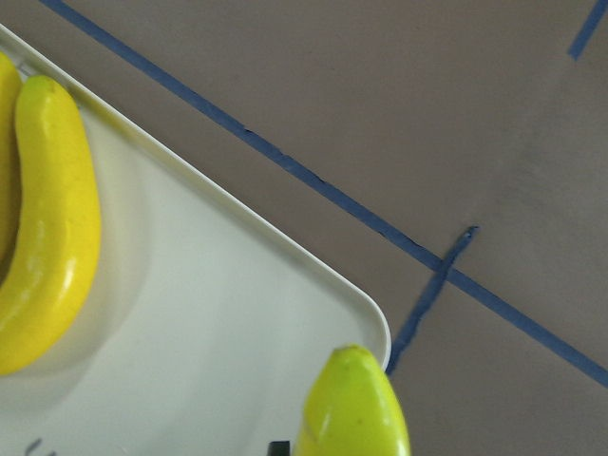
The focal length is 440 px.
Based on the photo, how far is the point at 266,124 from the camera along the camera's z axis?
0.318 m

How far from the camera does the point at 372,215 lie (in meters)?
0.305

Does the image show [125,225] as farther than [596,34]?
No

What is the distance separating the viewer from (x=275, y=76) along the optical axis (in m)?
0.328

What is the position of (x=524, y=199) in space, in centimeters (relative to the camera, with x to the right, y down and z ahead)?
(15.7, -2.2, 31.4)

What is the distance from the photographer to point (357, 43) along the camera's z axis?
1.110 feet

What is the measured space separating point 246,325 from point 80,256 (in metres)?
0.107

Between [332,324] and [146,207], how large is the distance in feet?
0.477

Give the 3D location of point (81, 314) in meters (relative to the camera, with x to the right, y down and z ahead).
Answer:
(-0.141, 0.053, 0.278)

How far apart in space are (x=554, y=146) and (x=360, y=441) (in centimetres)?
28.5

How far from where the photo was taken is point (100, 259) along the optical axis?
0.287 m

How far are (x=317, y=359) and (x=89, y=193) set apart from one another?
0.176 metres

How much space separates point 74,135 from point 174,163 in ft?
0.206

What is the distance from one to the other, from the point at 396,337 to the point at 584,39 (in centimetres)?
28.4

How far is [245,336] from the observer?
27.8cm

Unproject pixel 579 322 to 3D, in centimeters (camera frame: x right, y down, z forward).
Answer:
(18.4, 6.2, 29.4)

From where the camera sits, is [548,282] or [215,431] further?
[548,282]

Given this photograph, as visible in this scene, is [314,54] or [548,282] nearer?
[548,282]

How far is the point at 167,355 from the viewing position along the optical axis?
27.3cm

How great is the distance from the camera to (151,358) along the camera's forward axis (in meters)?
0.273

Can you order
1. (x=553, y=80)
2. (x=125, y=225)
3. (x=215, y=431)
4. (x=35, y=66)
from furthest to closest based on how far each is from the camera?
1. (x=553, y=80)
2. (x=35, y=66)
3. (x=125, y=225)
4. (x=215, y=431)

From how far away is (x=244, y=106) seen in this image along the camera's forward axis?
32.0 cm

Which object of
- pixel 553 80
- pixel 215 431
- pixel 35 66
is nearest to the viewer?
pixel 215 431
